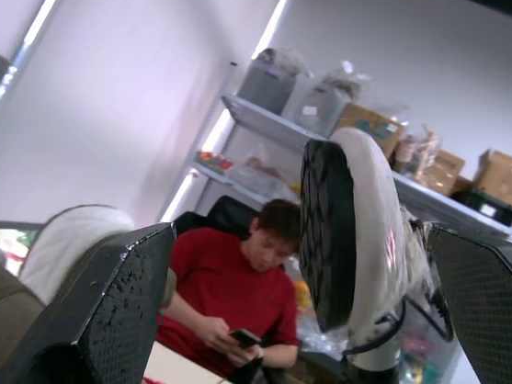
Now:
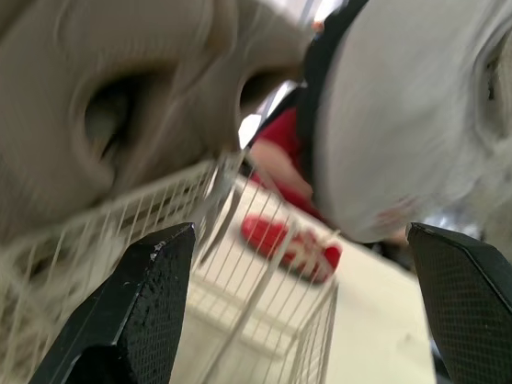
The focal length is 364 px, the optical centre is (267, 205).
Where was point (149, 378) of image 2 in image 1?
on the gripper
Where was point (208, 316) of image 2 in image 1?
out of view
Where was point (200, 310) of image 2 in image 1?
out of view
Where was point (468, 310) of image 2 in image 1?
on the gripper
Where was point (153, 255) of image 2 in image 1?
on the gripper
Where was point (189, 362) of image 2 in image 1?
out of view
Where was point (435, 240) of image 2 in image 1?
on the gripper
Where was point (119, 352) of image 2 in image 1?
on the gripper
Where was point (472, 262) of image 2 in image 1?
on the gripper
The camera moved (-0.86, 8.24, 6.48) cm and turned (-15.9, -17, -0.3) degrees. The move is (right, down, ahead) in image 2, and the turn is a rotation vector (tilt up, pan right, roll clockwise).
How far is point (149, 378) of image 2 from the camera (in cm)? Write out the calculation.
Match in image 1: it moves with the camera, so can't triangulate
Depth ≈ 6.6 cm
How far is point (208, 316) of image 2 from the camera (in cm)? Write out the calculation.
Match in image 1: out of view, so can't triangulate
Depth ≈ 36.7 cm
